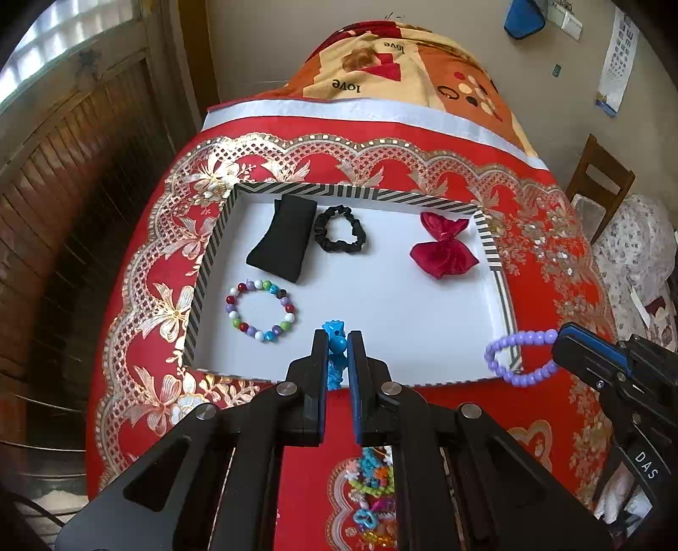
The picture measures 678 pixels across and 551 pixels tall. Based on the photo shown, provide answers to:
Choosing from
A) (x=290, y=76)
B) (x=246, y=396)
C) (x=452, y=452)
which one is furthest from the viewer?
(x=290, y=76)

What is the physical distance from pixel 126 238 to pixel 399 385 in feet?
1.809

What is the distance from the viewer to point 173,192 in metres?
0.329

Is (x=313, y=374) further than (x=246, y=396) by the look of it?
No

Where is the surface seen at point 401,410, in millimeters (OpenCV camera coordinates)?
(20, 39, 69)

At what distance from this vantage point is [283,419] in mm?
71

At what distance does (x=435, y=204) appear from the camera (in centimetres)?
31.7

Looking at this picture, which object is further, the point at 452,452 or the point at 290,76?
the point at 290,76

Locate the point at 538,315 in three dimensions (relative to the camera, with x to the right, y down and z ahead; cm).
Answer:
(27.9, 5.3, 27.8)

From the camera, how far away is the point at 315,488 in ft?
0.587

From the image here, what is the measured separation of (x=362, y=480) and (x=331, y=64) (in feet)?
2.155

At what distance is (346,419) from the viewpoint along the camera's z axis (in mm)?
213

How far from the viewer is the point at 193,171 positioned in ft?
1.135

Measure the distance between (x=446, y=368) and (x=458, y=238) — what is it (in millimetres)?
175

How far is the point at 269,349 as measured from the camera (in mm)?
238

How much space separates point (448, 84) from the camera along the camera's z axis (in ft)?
1.362

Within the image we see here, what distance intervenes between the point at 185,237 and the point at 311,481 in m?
0.313

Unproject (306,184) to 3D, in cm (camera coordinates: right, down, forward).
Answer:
(-3.5, -11.2, 30.1)

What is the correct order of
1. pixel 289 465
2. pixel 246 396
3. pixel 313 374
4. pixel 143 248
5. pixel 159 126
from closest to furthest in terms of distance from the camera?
pixel 313 374 < pixel 289 465 < pixel 246 396 < pixel 143 248 < pixel 159 126

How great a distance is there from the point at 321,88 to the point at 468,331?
1.438ft

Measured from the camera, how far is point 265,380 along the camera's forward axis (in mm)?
191

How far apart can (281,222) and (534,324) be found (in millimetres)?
347

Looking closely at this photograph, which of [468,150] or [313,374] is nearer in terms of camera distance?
[313,374]
